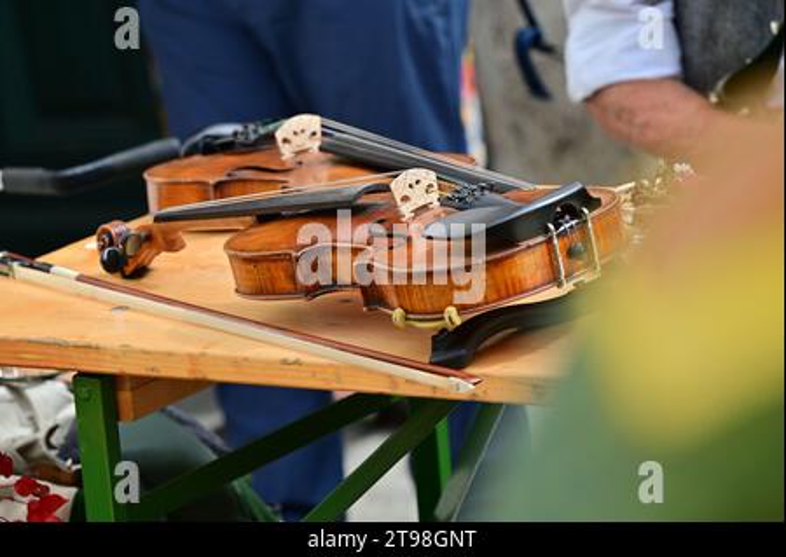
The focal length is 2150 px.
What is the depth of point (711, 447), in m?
0.877
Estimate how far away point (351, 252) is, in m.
1.562
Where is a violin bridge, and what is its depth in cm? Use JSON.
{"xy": [414, 191], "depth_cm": 159.5}
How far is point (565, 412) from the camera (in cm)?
89.4
